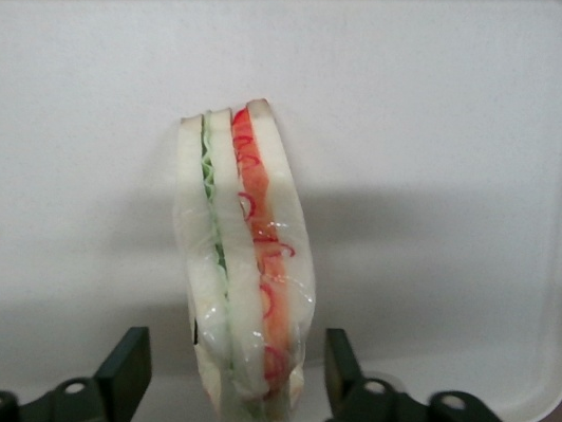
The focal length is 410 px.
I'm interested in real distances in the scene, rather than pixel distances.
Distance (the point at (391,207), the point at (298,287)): 107 mm
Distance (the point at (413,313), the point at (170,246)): 149 mm
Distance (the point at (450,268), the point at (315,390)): 111 mm
